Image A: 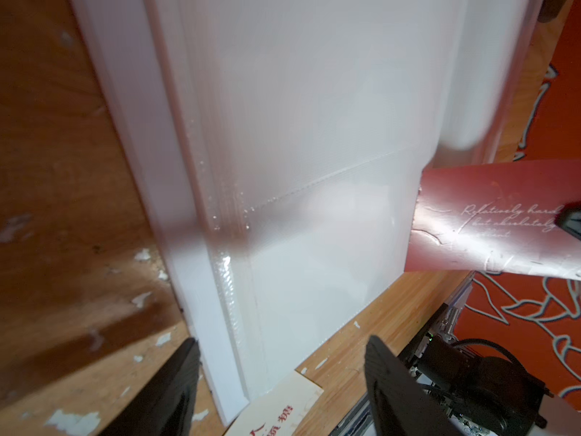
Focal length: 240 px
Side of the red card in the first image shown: right.
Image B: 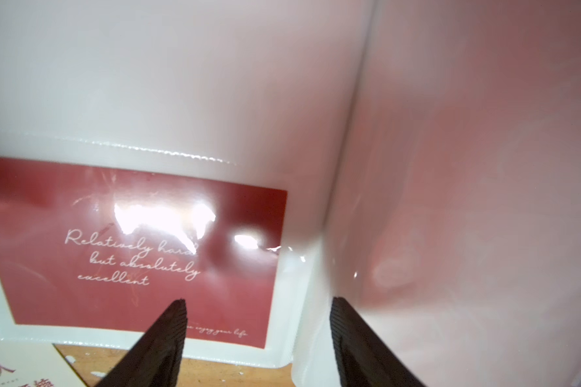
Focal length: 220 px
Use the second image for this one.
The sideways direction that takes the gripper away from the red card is right.
